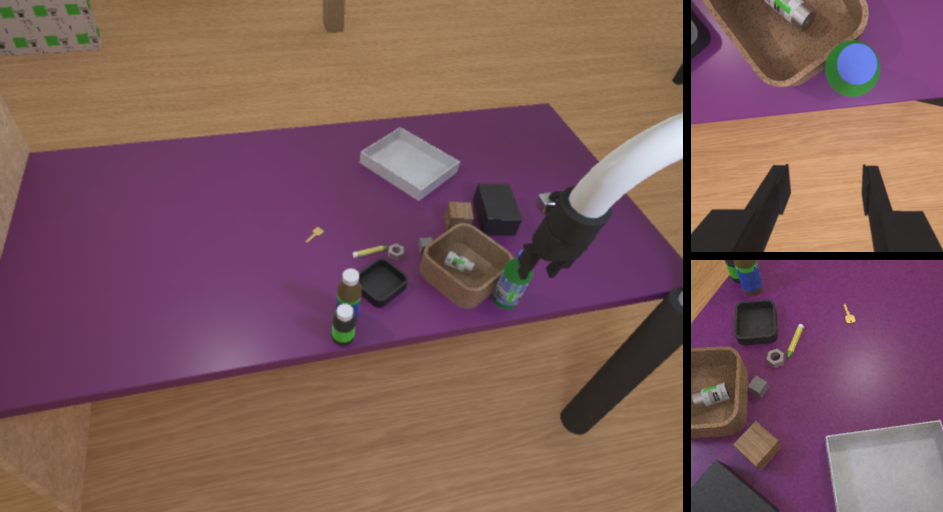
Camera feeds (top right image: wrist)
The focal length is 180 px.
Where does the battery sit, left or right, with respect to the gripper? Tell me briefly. The lateral correction needed for the battery is to the left.
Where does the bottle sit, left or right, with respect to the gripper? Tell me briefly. The lateral correction needed for the bottle is to the right.
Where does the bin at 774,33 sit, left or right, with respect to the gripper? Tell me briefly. The lateral correction needed for the bin at 774,33 is to the left.
